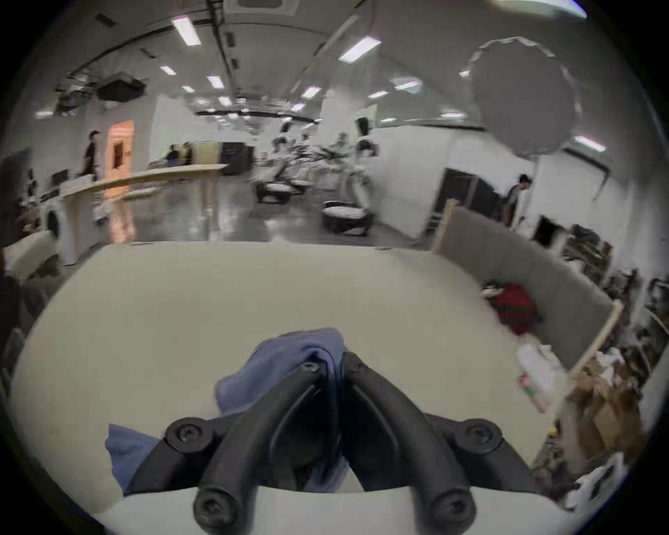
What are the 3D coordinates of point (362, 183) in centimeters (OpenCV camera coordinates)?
(35.6, -108.8, 237.6)

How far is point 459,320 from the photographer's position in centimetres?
59.7

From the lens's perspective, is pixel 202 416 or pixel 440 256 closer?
pixel 202 416

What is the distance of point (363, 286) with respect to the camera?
691 millimetres

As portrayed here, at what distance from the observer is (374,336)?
479 millimetres

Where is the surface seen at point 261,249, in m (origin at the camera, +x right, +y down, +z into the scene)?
(-0.307, -0.080, 0.793)

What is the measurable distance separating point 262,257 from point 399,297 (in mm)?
529

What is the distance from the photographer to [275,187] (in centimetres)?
318.2

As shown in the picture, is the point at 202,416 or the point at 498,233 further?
the point at 498,233

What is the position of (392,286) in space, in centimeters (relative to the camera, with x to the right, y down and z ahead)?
(22.0, 6.9, 72.6)

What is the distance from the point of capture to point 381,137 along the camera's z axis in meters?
3.012

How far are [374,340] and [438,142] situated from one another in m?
2.894

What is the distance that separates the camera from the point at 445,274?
3.001 feet

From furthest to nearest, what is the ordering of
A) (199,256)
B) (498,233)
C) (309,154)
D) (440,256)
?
(309,154)
(440,256)
(498,233)
(199,256)

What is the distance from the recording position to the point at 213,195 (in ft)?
5.957

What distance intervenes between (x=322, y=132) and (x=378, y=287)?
18.326ft

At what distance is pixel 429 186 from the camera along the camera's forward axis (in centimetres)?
243.0

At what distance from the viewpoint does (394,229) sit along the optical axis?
309.4 centimetres

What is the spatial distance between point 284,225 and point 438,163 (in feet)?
7.501

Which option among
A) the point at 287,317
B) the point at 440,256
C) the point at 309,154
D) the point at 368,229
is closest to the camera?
the point at 287,317

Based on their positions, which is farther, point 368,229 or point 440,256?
point 368,229

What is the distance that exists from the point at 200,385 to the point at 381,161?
3704 mm

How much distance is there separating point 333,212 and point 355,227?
0.329 m
